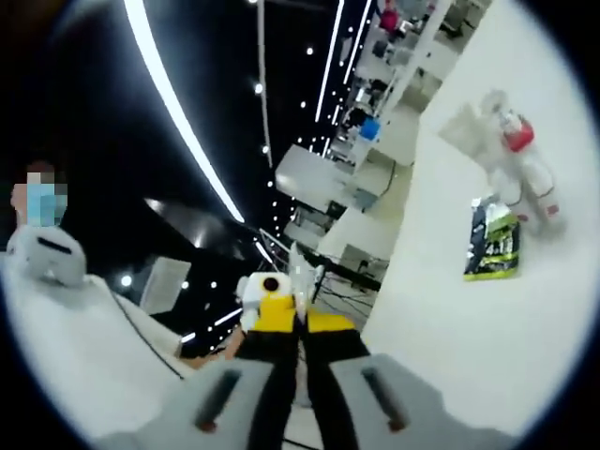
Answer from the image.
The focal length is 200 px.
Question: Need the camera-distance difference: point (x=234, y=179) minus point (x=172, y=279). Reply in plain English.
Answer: Around 1.27 m, I think.

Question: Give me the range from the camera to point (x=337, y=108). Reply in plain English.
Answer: Roughly 5.23 m.

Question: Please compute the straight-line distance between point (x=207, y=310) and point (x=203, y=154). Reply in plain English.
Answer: Around 4.22 m.

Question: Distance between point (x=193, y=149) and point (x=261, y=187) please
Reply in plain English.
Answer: Around 3.00 m.

